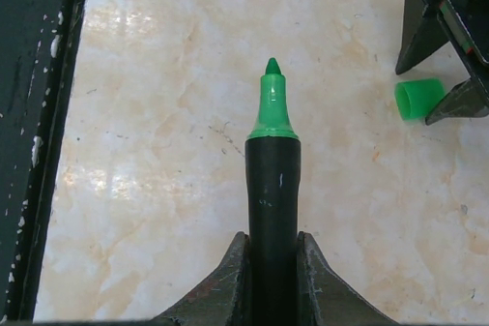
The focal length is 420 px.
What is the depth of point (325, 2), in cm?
29.3
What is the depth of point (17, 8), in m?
0.242
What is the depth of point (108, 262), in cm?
23.6
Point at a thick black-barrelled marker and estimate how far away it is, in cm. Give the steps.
Position in the image: (271, 145)
Edge pixels: (249, 227), (297, 227)
Span in the image = 297 − 249 = 48 px
True span ≈ 1.3 cm
Depth = focal length × true span / span in the image = 420 × 1.3 / 48 = 11.4 cm
